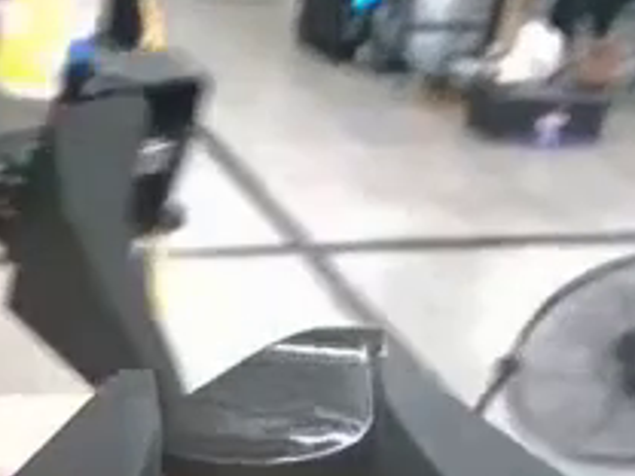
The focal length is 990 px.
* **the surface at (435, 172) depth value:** 389.4 centimeters
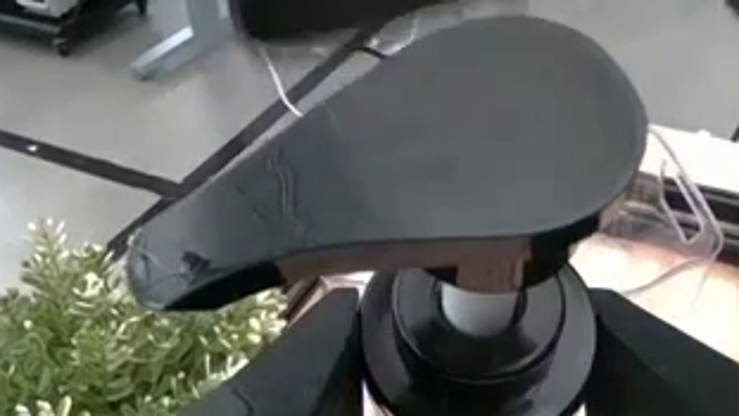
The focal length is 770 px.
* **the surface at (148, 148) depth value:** 237.1 centimeters
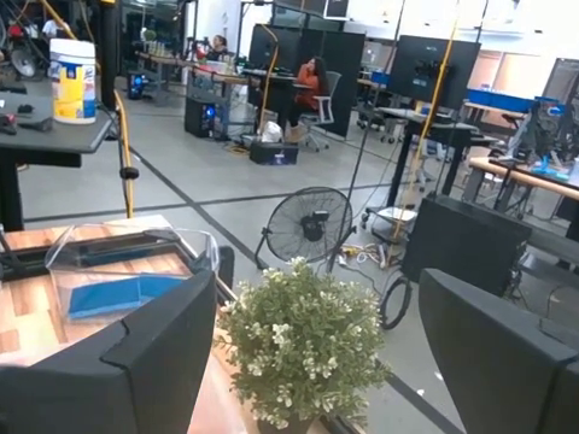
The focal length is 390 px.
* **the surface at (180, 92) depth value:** 614.3 centimeters
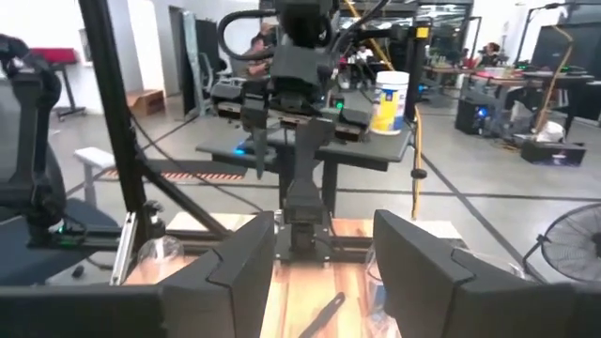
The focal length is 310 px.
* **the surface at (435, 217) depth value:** 245.5 centimeters
